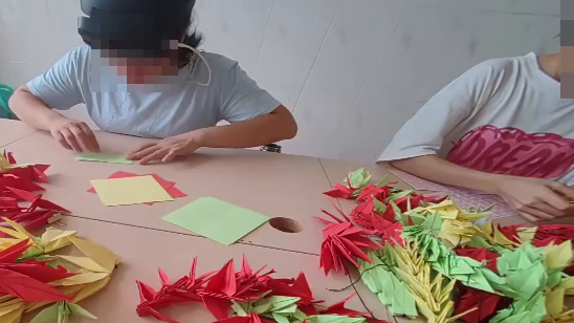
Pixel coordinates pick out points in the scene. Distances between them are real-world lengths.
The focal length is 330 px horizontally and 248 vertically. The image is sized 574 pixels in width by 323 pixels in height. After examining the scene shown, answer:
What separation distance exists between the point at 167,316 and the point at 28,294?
5.38 inches

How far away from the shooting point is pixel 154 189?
0.568 metres

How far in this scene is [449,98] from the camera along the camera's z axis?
39.61 inches

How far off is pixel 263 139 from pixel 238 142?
6.6cm

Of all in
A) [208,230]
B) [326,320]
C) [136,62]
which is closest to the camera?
[326,320]

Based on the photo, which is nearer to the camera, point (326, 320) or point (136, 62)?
point (326, 320)

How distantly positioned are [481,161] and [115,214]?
2.972 feet

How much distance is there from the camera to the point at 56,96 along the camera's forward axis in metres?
0.793

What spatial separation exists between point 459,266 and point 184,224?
334mm

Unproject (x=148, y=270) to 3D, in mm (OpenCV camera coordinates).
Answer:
(-145, 154, 334)

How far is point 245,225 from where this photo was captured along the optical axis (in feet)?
1.687

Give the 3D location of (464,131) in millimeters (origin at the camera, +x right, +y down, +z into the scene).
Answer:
(382, -65, 1046)

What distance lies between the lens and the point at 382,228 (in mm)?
590

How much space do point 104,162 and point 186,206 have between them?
238 millimetres

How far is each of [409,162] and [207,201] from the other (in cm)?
61.3

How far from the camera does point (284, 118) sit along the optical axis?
881 millimetres

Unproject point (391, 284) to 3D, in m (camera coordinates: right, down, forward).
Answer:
(0.123, 0.187, 0.420)

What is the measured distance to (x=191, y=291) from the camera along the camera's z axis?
0.303m

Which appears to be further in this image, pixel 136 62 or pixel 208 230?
pixel 136 62

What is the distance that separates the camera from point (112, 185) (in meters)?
0.551

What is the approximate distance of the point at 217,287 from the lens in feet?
1.029

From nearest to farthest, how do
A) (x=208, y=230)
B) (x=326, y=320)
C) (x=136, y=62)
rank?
(x=326, y=320), (x=208, y=230), (x=136, y=62)
